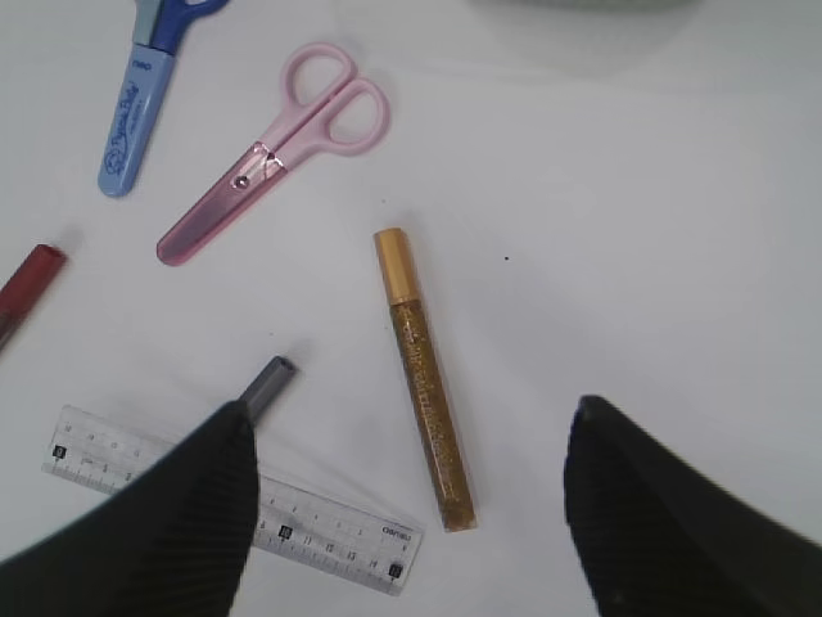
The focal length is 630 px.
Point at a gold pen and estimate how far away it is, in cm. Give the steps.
Position in the image: (427, 388)
Edges: (387, 229), (461, 530)
Size in the image = sqrt((461 - 387)^2 + (530 - 229)^2) = 310 px
Actual size: about 12.9 cm
Depth = focal length * actual size / size in the image = 630 * 12.9 / 310 = 26.2 cm
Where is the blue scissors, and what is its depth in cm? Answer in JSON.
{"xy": [144, 93], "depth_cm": 28.2}
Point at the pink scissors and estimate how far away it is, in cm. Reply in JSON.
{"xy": [298, 134], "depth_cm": 27.8}
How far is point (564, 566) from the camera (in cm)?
26.8
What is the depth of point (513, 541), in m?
0.270
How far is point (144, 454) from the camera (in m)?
0.267
